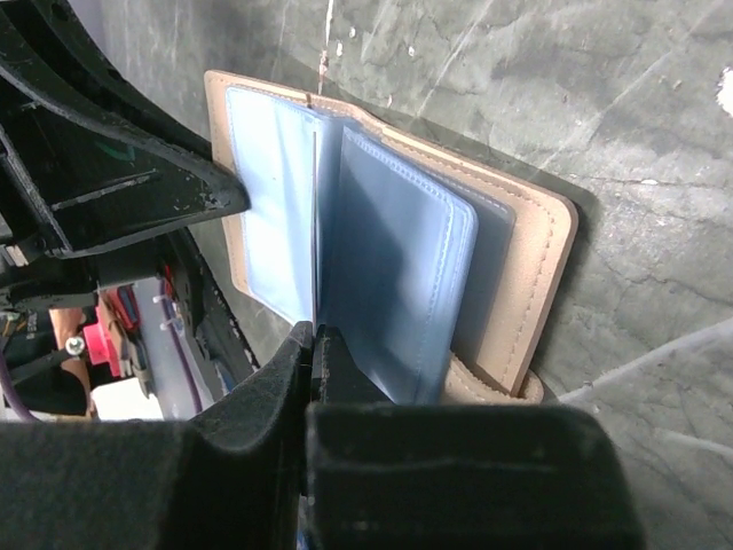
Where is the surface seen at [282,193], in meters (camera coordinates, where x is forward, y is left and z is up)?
(0.187, 0.032, 0.031)

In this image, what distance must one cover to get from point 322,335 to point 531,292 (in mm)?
54

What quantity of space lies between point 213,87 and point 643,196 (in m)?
0.164

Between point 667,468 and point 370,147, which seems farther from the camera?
point 370,147

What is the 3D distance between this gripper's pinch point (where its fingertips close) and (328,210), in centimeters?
4.3

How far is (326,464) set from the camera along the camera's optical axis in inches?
1.23

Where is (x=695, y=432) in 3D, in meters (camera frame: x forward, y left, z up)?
(0.088, -0.057, -0.027)

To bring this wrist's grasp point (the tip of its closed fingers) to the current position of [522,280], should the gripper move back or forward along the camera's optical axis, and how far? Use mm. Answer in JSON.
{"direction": "back", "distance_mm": 41}

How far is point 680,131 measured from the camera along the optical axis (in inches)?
3.15

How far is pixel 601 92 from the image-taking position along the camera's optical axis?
0.292 feet

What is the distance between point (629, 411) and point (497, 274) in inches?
1.46

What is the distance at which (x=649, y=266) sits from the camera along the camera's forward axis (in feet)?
0.291

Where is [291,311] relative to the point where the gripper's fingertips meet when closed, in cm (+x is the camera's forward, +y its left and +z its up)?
(6.7, 1.9, 0.2)

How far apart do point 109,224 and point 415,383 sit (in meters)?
0.154

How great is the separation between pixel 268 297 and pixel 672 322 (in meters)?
0.173

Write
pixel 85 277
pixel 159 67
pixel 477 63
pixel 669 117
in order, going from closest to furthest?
pixel 669 117 → pixel 477 63 → pixel 159 67 → pixel 85 277

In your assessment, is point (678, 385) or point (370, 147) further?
point (370, 147)

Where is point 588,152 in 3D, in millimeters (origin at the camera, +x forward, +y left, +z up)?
(94, -41, 23)

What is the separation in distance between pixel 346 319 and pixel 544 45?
10.4 cm

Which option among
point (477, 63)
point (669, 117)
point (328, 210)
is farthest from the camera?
point (328, 210)

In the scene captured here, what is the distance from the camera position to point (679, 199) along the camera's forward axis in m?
0.082

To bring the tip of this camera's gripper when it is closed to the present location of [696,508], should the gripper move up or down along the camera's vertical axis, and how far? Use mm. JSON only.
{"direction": "down", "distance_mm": 23}

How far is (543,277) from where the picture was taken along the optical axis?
10.3cm

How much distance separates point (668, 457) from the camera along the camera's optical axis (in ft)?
0.306

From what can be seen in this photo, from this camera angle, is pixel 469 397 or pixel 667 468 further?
pixel 469 397

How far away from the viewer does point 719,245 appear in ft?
0.259

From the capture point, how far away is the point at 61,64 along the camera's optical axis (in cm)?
20.1
